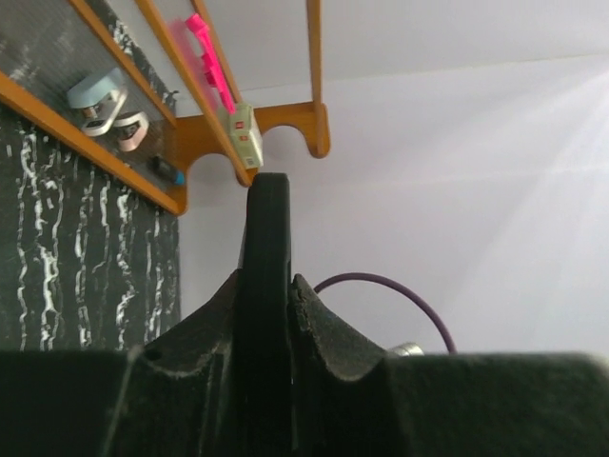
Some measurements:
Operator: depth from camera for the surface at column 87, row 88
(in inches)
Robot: Maybe 16.7 in.
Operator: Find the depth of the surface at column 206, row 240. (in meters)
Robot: 0.834 m or so.
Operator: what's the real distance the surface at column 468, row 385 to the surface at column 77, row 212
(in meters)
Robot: roughly 0.502 m
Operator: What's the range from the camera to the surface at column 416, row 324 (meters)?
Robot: Approximately 0.781 m.
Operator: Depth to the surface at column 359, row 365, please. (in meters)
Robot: Somewhere near 0.070 m.
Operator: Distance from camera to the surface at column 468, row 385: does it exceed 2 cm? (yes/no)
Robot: yes
